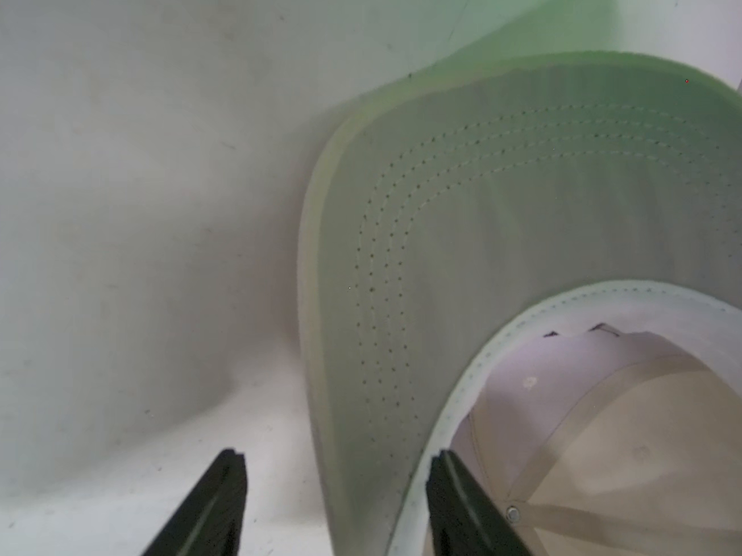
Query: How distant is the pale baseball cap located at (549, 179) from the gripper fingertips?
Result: roughly 9.3 centimeters
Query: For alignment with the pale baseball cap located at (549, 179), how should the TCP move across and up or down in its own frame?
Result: 6.0 centimeters to the right, then 5.7 centimeters up
